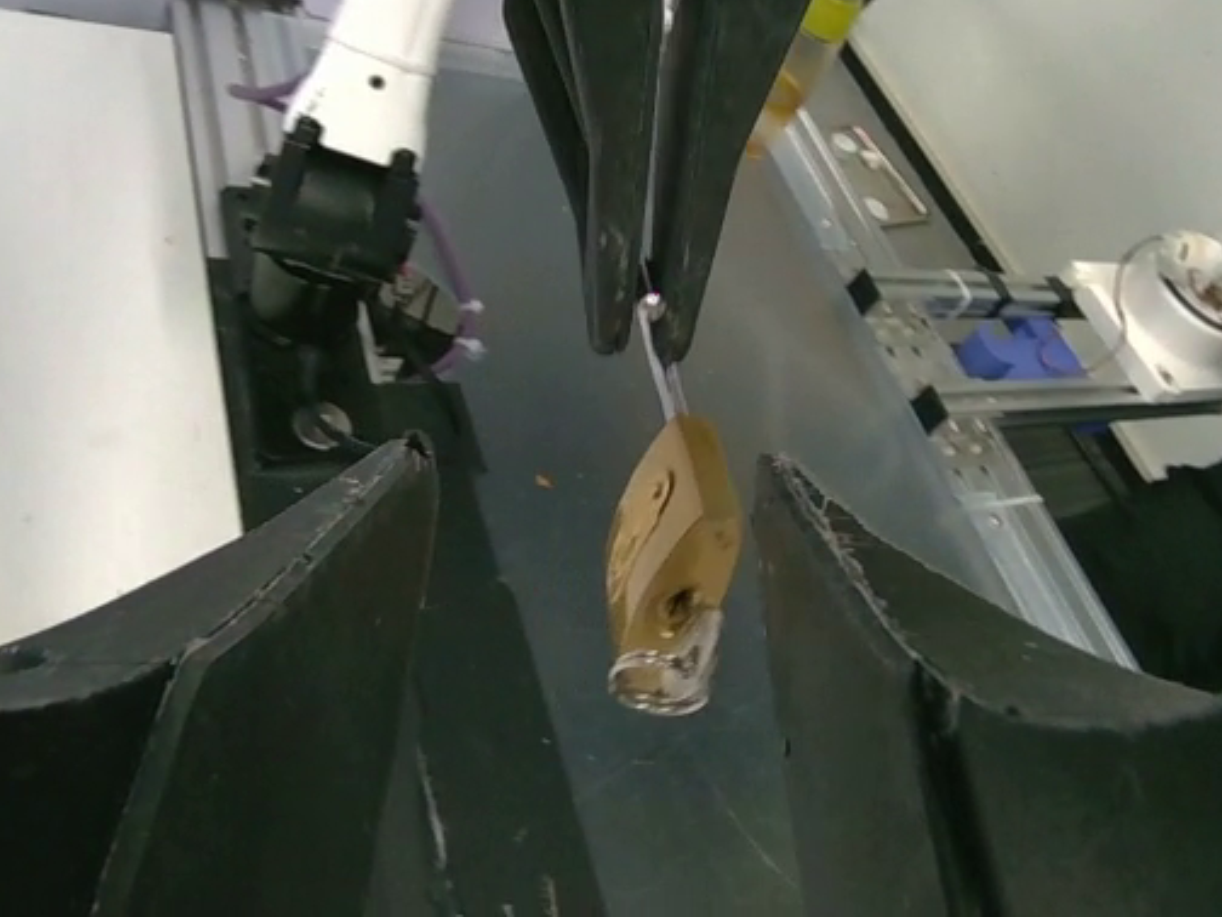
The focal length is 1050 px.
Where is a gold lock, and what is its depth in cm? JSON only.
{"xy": [677, 530], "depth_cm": 16.7}
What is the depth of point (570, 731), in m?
0.530
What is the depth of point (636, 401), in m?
0.697
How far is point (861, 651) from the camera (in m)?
0.079
